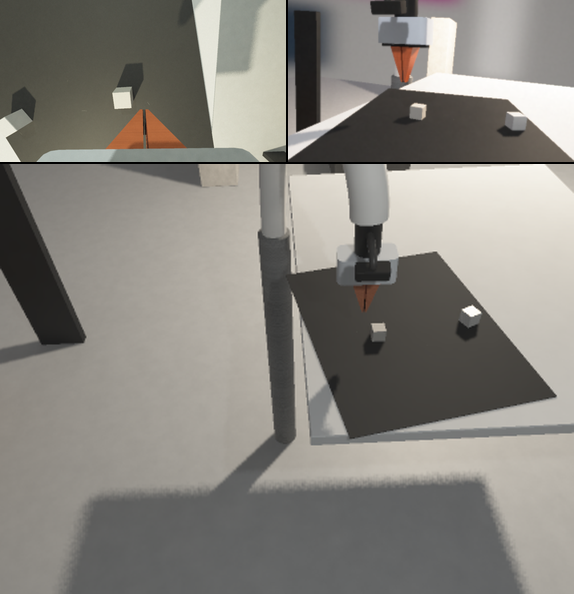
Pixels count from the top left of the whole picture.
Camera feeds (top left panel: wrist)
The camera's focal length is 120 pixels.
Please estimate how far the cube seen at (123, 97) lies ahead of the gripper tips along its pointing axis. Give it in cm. about 4.9 centimeters
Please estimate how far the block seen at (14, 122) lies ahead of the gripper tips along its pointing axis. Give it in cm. about 5.9 centimeters
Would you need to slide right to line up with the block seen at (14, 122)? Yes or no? no
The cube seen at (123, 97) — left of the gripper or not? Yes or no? yes
